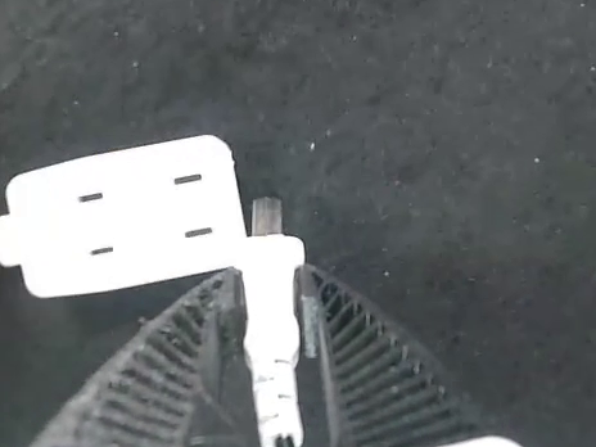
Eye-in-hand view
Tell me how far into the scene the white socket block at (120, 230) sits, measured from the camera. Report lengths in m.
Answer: 0.136 metres.
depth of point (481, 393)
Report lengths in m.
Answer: 0.149 metres.
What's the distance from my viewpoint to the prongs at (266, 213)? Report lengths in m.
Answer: 0.135 metres.
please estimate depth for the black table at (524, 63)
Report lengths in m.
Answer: 0.144 metres.
